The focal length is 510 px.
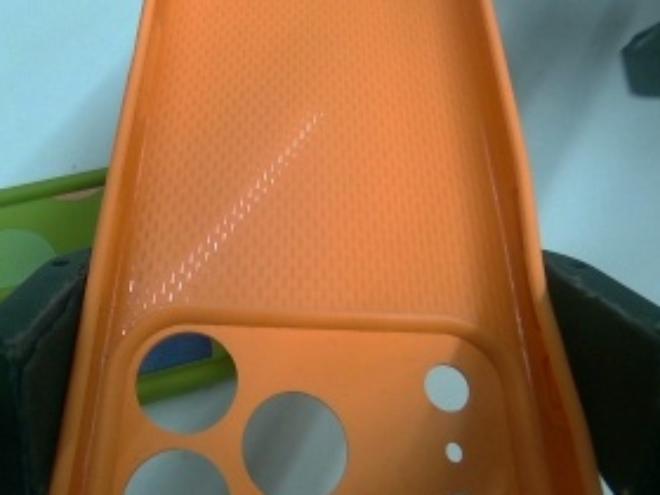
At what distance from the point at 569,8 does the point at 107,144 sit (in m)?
0.204

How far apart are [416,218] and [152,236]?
0.148ft

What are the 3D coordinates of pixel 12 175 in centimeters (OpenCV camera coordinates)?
(-11.0, -2.5, 16.5)

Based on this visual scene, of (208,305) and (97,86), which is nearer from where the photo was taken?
(208,305)

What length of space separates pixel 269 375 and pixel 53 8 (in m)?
0.194

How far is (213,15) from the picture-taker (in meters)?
0.103

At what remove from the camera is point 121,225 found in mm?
80

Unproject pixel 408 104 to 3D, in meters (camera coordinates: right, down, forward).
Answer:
(0.015, -0.027, 0.100)

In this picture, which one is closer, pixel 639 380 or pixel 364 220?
pixel 639 380

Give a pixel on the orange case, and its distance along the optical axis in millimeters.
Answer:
[307, 196], 90 millimeters

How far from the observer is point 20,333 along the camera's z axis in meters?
0.058

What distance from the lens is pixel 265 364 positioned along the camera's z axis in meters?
0.076

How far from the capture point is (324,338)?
79 millimetres

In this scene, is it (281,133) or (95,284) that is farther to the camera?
(281,133)

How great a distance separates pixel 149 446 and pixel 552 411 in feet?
0.188

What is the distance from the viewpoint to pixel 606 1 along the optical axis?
240 mm

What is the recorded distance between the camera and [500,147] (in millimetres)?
94

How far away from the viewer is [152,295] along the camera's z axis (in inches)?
3.09
